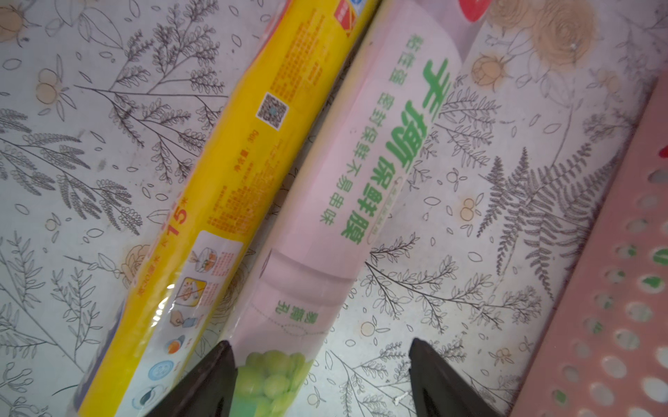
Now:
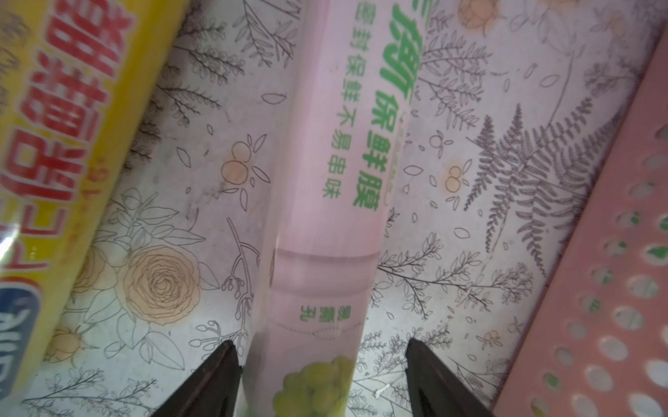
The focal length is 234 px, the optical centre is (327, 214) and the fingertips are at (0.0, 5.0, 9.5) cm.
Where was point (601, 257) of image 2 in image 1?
[603, 284]
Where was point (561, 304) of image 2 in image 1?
[568, 326]
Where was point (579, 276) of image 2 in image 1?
[583, 300]
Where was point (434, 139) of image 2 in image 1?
[450, 175]
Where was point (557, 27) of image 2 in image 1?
[557, 85]
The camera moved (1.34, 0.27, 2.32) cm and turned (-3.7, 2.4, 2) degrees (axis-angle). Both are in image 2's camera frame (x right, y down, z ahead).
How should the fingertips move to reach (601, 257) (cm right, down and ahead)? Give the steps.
Same point in image 1: (603, 284)
Lens distortion: small
Without the rotation = (603, 284) rotated by (3.7, -2.4, -2) degrees = (579, 256)
Shift in x = 579 - 601 = -22 px
Pixels from centre = 579 - 327 = 252 px
Depth = (focal length * move right - pixels from centre * move ahead) / shift = (234 * 1.34 - 252 * 2.32) / (-22) = (313.56 - 584.64) / (-22) = -271.08 / (-22) = 12.3 cm
Right of the camera: about 14.5 cm
Down from the camera: about 2.1 cm
From the fingertips = (right, down, depth) - fingertips = (14.5, 2.1, 12.3) - (0.0, 5.0, 9.5) = (14.5, -2.9, 2.8) cm
Between the fingers? no
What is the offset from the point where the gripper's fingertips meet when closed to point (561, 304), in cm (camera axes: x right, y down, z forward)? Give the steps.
Same point in image 1: (568, 326)
Lens distortion: small
Without the rotation = (568, 326) rotated by (3.7, -2.4, -2) degrees = (546, 296)
Shift in x = 546 - 561 = -15 px
Pixels from centre = 546 - 327 = 219 px
Depth = (focal length * move right - pixels from centre * move ahead) / shift = (234 * 1.34 - 219 * 2.32) / (-15) = (313.56 - 508.08) / (-15) = -194.52 / (-15) = 13.0 cm
Right of the camera: about 13.1 cm
Down from the camera: about 4.7 cm
From the fingertips = (right, down, depth) - fingertips = (13.1, 4.7, 13.0) - (0.0, 5.0, 9.5) = (13.1, -0.3, 3.5) cm
Between the fingers? no
